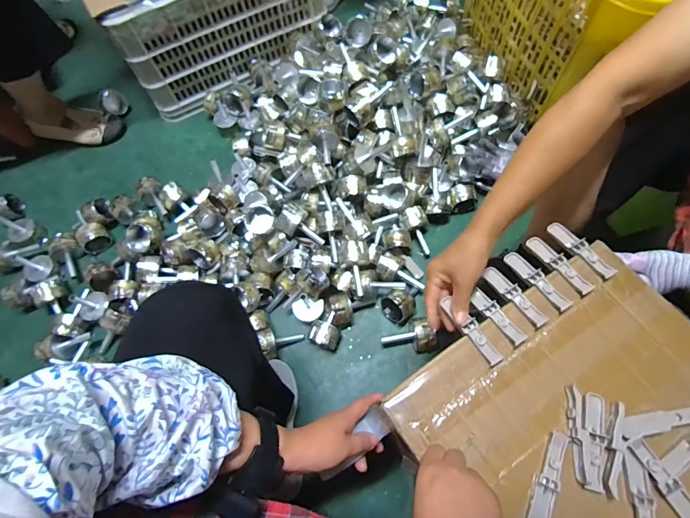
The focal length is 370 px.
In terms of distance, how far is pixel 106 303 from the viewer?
2.597ft

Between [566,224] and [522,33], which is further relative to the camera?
[522,33]

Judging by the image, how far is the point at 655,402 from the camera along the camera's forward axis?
430 mm

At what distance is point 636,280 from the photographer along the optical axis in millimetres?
488

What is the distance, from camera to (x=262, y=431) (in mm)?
376

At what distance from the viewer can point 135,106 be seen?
1.048 m

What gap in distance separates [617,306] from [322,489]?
0.584 m

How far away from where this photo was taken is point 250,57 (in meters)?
0.990

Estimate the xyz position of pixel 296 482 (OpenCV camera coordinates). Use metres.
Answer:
(-0.086, 0.395, 0.659)

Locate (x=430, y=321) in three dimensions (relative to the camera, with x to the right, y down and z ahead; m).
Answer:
(0.113, 0.083, 0.494)

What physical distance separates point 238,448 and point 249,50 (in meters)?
0.969

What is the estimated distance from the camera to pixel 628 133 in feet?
1.580

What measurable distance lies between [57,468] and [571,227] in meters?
0.701

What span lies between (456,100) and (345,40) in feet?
0.969

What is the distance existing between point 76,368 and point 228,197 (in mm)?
588

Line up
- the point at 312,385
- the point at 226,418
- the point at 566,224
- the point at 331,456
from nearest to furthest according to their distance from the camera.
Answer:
the point at 226,418, the point at 331,456, the point at 566,224, the point at 312,385

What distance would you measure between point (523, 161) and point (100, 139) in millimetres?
1032

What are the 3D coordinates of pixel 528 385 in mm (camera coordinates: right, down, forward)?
(220, 152, 451)

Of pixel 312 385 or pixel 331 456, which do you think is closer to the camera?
pixel 331 456

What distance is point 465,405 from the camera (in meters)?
0.446

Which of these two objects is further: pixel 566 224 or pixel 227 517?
pixel 566 224

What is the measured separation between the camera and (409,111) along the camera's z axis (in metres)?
0.834

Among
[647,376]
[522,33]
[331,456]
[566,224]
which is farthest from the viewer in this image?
[522,33]
